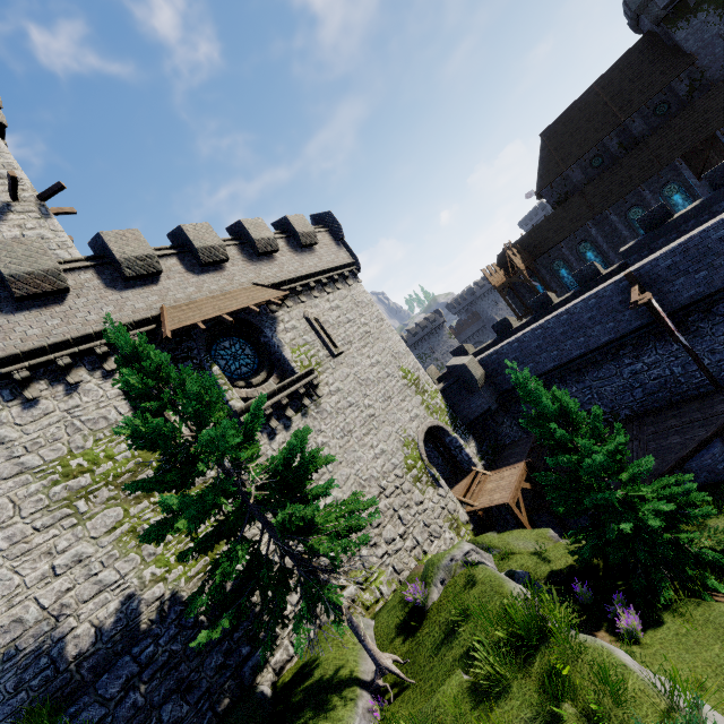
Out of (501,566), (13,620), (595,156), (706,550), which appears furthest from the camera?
(595,156)

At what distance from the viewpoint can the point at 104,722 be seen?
7.68 metres

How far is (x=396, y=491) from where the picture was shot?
15891 millimetres

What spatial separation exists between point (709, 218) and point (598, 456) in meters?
15.9

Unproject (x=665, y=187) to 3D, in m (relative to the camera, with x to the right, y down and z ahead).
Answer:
(28.29, -16.28, 33.72)

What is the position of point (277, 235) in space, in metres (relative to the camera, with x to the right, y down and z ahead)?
(-4.35, -6.52, 18.70)

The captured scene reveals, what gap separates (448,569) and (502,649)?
340 centimetres

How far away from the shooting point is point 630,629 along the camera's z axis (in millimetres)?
9008

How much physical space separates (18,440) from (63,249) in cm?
1260

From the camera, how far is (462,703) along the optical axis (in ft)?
22.6

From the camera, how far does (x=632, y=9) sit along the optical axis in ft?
107

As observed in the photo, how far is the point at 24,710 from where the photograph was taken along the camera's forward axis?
7.46m

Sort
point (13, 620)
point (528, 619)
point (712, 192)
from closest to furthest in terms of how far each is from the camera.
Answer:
point (528, 619)
point (13, 620)
point (712, 192)

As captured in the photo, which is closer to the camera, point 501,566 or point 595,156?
point 501,566

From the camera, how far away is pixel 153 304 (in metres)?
13.0

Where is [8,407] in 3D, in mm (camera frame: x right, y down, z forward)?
(-9399, 1218, 9625)

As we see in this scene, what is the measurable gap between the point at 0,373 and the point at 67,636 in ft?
22.2

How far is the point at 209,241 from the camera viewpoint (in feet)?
49.9

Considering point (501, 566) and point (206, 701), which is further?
point (501, 566)

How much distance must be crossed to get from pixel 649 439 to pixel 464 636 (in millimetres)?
14569

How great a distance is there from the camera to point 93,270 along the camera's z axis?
1225 cm

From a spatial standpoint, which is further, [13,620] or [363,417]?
[363,417]

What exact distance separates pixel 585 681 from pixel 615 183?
142 feet
